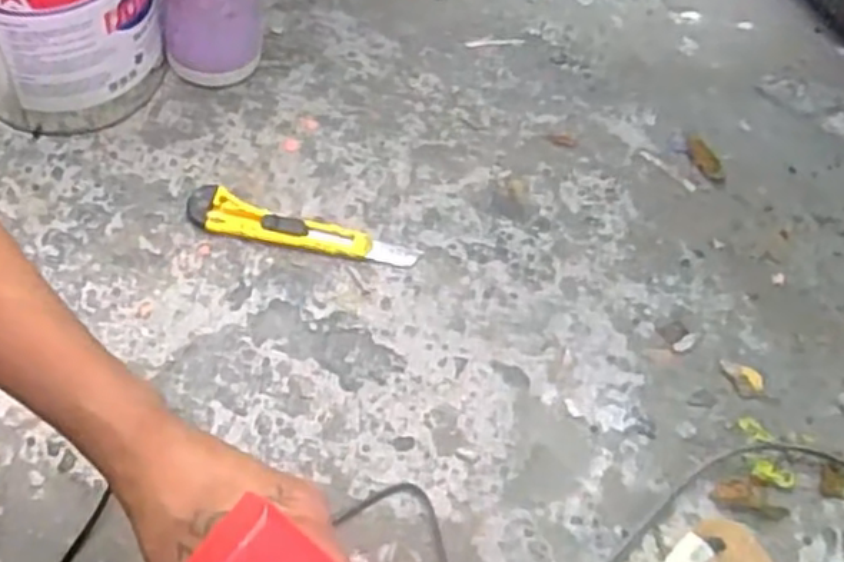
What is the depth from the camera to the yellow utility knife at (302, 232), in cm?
67.4
